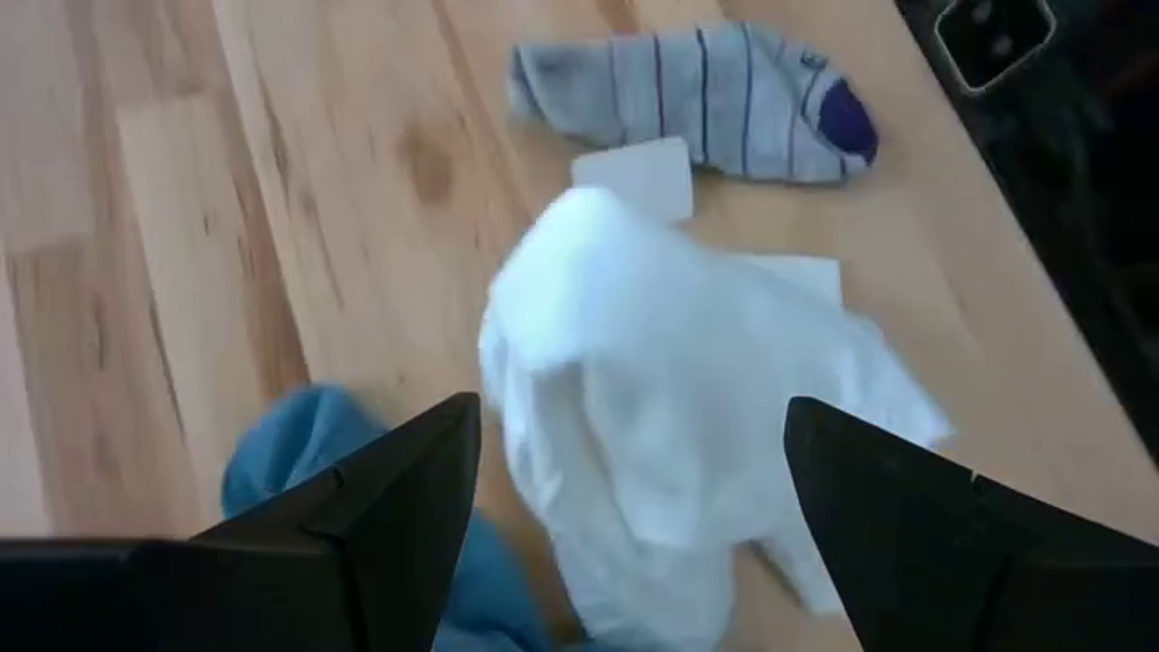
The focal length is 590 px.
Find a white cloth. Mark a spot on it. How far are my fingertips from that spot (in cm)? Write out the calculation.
Where the fingertips would meet: at (637, 433), depth ~ 11.0 cm
White cloth: at (680, 392), depth ~ 16.5 cm
Ahead = object depth - fingertip depth = 16.5 - 11.0 = 5.5 cm
Right of the fingertips ~ 1.7 cm
Down from the fingertips ~ -0.2 cm
Straight-line distance = sqrt(ahead**2 + right**2 + down**2) = sqrt(5.5**2 + 1.7**2 + (-0.2)**2) = 5.8 cm
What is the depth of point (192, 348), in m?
0.212
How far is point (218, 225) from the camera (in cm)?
22.6
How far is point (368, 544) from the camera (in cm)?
6.2
